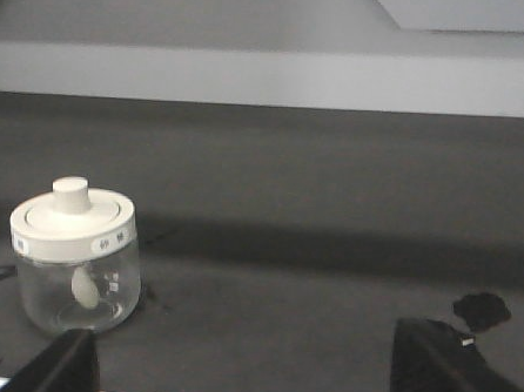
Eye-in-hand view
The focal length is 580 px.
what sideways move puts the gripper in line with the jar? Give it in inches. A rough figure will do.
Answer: left 4
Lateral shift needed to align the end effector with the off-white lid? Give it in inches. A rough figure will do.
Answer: left 4
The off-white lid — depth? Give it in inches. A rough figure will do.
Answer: 15
